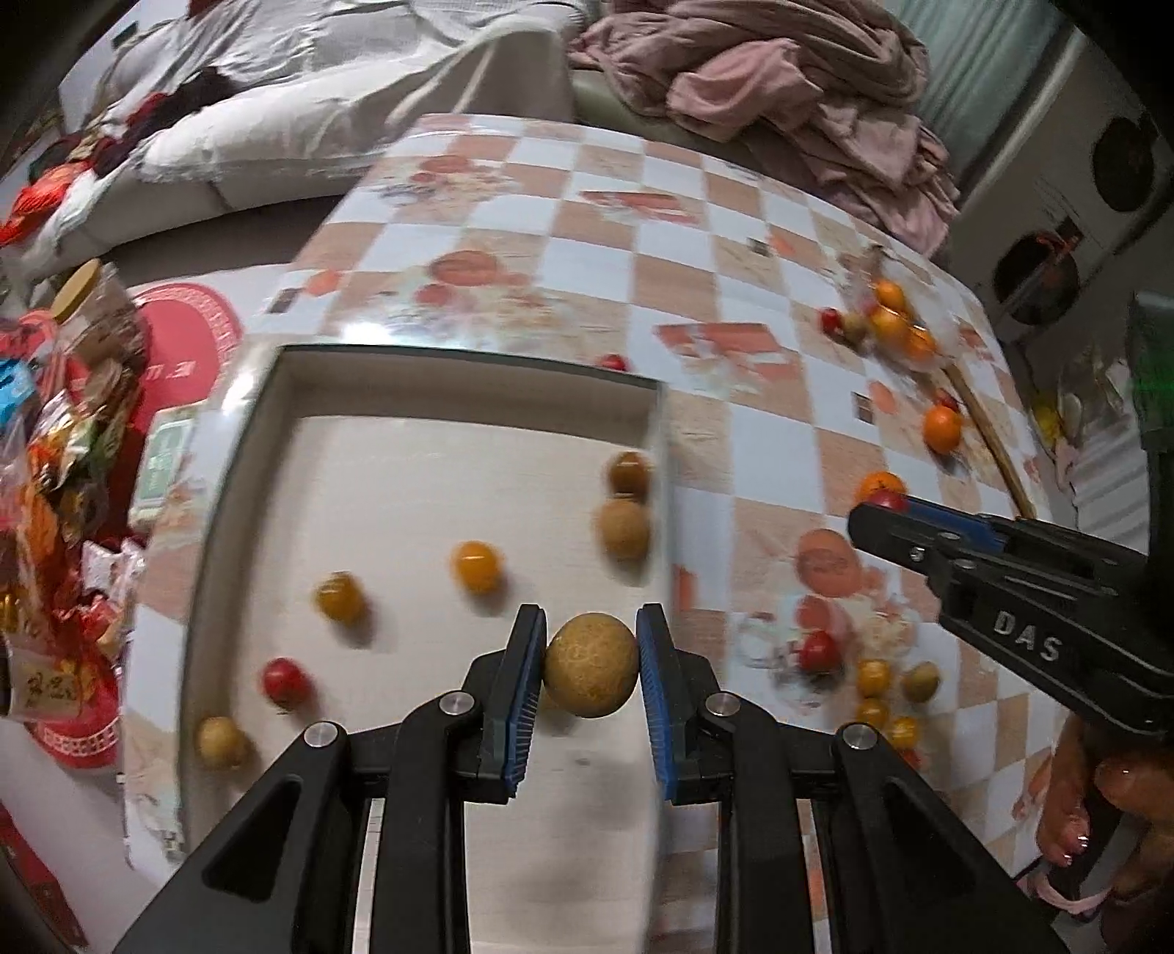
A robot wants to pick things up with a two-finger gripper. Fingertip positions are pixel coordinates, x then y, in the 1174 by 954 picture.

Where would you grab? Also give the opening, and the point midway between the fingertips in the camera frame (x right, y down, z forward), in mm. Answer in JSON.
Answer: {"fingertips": [[329, 644], [365, 559]], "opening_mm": 43, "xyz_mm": [-109, 45, 177]}

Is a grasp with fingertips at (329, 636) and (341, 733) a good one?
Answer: No

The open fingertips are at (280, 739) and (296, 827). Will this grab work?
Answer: No

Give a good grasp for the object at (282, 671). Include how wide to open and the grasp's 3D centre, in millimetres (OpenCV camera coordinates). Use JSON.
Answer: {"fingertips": [[291, 636], [298, 731]], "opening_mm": 44, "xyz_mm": [-133, 81, 158]}

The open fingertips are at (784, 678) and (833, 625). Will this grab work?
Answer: Yes

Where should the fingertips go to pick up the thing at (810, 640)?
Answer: [[809, 612], [816, 693]]

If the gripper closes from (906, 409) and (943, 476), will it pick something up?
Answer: No

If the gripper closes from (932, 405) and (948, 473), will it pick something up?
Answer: Yes

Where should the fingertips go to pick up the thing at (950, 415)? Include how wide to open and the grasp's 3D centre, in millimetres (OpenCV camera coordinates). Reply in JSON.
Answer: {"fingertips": [[916, 404], [953, 467]], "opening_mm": 60, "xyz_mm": [280, -54, 288]}

